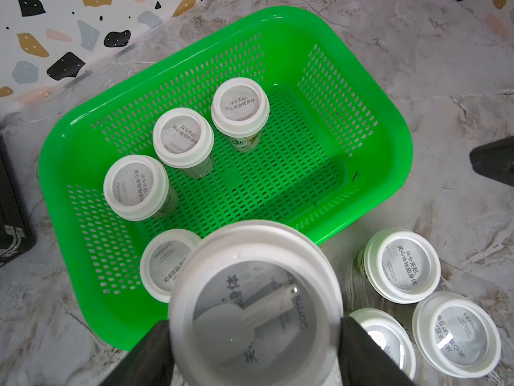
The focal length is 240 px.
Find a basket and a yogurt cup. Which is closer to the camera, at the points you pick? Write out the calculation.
Basket: at (328, 164), depth ~ 34.0 cm
Yogurt cup: at (239, 109), depth ~ 28.1 cm
Depths: 28.1 < 34.0
Answer: yogurt cup
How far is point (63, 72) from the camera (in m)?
0.407
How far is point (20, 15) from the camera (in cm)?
32.8
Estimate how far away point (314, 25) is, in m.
0.285
